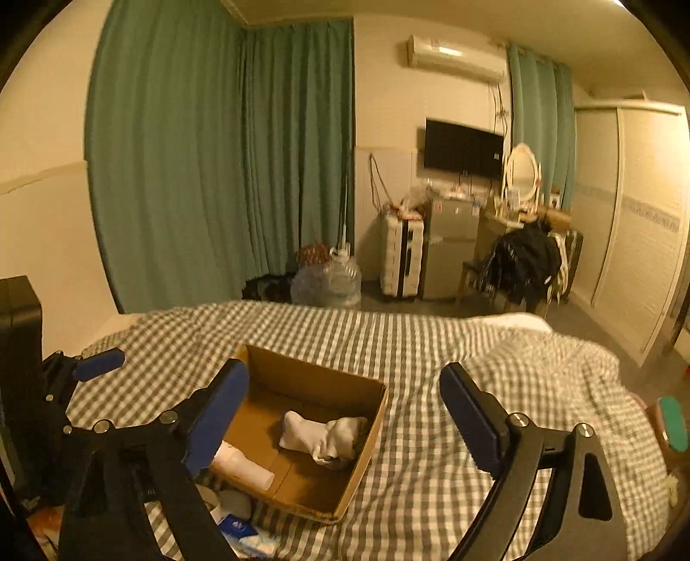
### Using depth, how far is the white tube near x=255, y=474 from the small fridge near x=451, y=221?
180.8cm

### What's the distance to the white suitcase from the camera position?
171.1cm

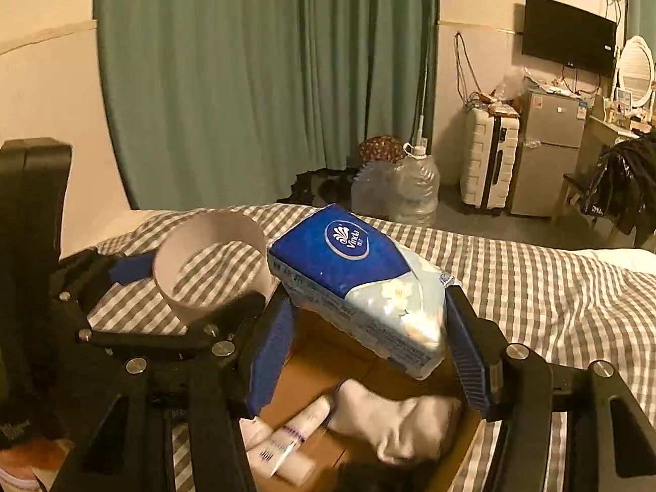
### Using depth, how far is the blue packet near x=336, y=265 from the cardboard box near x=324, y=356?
26.4cm

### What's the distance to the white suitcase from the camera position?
159.3cm

